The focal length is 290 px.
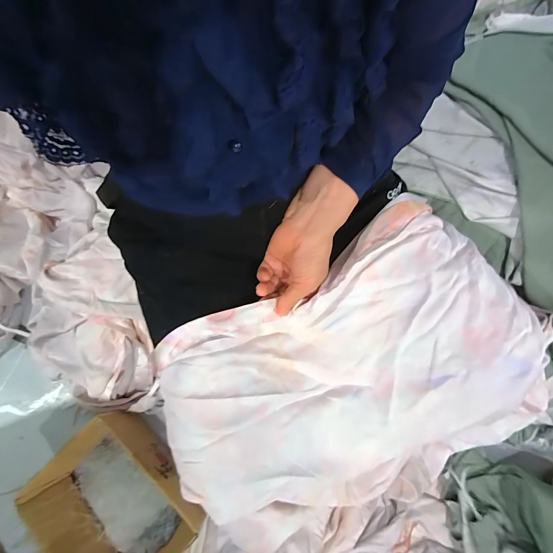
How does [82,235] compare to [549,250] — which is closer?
[549,250]

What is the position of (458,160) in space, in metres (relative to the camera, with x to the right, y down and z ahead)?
(0.343, -0.218, 0.568)

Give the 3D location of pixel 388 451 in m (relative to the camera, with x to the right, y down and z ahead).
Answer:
(0.150, 0.238, 0.385)

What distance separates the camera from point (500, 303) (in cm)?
34.1

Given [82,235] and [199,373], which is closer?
[199,373]

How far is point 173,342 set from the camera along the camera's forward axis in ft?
1.124

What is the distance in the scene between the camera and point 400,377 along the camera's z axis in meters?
0.367

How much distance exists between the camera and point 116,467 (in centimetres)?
61.0

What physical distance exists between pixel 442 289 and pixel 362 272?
0.092 m

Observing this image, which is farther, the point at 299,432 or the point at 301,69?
the point at 299,432

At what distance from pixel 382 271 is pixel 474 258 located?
0.370 feet

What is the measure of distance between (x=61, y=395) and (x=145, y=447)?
315 millimetres

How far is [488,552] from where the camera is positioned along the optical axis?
2.036 feet

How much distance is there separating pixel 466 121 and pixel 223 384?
647mm

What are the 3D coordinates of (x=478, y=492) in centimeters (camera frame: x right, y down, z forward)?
(48.4, 52.0, 68.7)

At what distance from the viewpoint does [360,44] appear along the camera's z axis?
7.35 inches

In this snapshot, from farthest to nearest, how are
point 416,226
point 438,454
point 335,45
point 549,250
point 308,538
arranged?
point 438,454, point 308,538, point 549,250, point 416,226, point 335,45

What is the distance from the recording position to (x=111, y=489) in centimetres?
57.8

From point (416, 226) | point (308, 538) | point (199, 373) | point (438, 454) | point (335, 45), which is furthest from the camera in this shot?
point (438, 454)

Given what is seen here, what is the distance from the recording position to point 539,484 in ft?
2.085

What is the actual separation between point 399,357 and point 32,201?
41.33 inches

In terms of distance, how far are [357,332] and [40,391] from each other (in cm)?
83.7

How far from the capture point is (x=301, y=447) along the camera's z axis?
13.50 inches
